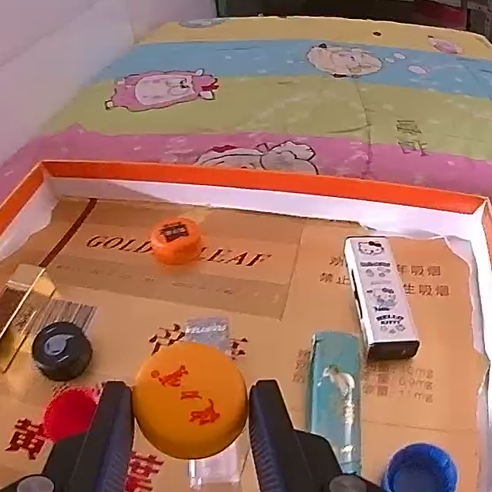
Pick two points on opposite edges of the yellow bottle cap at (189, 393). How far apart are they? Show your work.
True size ≈ 3.0 cm
Edges: (189, 342), (189, 459)
Apparent size = 459 − 342 = 117 px
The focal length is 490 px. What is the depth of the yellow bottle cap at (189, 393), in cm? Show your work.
Depth = focal length × true size ÷ apparent size = 490 × 3.0 ÷ 117 = 12.6 cm
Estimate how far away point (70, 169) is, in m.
0.33
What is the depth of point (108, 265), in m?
0.29
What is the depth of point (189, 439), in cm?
11.3
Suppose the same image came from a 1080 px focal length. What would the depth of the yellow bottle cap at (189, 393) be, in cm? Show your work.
Depth = focal length × true size ÷ apparent size = 1080 × 3.0 ÷ 117 = 27.7 cm
